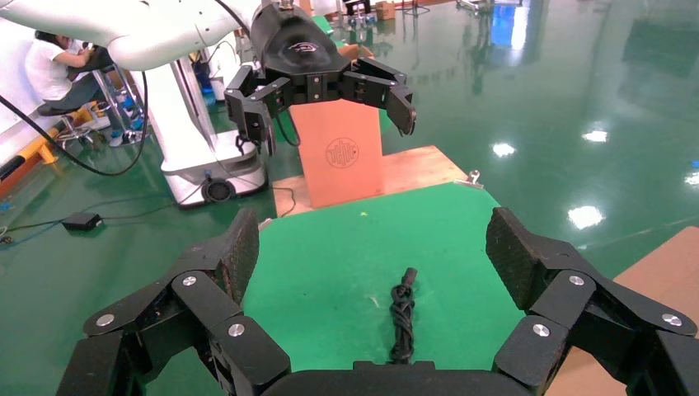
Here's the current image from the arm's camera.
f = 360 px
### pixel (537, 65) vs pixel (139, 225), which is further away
pixel (537, 65)

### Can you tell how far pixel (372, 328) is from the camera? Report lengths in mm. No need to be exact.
589mm

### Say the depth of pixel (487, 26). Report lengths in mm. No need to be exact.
2277mm

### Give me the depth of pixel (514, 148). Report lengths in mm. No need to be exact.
1120mm

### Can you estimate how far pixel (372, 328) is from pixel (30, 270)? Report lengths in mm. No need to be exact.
904mm

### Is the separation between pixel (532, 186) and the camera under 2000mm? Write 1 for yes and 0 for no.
1

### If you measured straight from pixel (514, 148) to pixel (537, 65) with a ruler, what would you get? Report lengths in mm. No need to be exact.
844mm

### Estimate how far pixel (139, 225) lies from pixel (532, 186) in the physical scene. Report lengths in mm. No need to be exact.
1090mm

